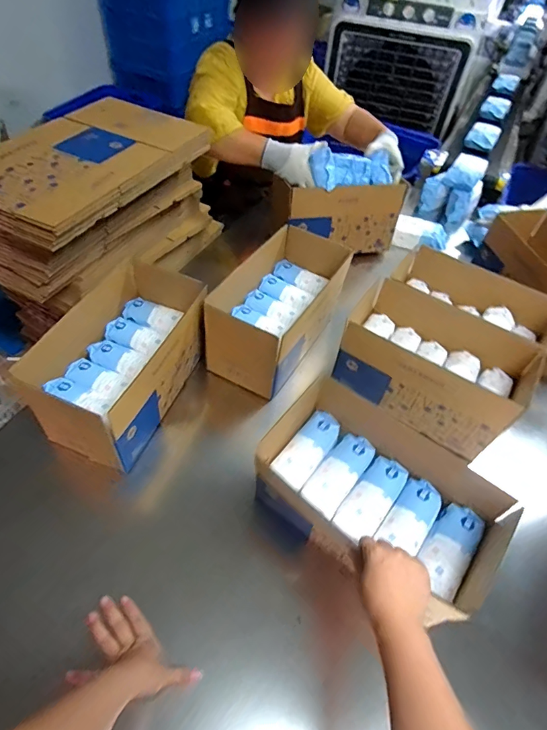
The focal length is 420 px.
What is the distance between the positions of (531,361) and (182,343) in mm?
671

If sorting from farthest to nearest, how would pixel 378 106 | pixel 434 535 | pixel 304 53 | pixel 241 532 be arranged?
pixel 378 106 > pixel 304 53 > pixel 241 532 > pixel 434 535

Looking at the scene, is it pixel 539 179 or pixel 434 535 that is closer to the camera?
pixel 434 535

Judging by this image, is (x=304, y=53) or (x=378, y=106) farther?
(x=378, y=106)

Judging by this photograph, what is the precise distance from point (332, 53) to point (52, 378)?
198.7 centimetres

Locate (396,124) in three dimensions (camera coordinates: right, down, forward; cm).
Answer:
(61.9, -120.6, 210.0)

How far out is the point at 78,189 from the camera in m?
0.702

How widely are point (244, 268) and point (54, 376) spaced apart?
16.40 inches

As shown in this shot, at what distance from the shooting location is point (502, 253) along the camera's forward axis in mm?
1118

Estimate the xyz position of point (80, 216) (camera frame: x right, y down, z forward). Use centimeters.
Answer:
(-32.1, -24.7, 69.5)

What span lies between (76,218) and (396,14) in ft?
5.972

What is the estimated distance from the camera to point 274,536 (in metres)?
0.787

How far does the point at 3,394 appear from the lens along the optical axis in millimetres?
1225

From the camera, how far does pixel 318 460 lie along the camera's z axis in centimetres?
69.2

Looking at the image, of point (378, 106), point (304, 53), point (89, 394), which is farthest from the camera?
point (378, 106)

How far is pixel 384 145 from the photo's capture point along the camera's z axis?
1099 millimetres

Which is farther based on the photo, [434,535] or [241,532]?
[241,532]

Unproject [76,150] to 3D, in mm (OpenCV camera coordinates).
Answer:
(-393, -427, 834)

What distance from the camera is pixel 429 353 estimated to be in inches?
34.09

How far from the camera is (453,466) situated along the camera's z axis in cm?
73.9

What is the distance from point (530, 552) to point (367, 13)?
81.67 inches

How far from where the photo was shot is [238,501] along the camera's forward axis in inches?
32.33

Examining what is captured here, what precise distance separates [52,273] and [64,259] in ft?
0.113
